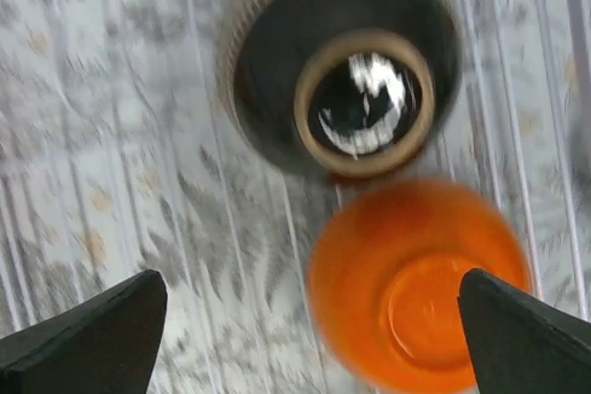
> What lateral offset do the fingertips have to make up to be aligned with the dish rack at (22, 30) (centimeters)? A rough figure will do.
17 cm left
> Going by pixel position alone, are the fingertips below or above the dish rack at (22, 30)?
Below
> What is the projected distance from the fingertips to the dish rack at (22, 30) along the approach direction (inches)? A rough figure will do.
8 in
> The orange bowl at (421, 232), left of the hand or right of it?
Right
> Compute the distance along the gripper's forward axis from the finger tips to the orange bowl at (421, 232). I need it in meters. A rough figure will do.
0.06 m
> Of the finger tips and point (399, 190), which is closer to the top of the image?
Point (399, 190)
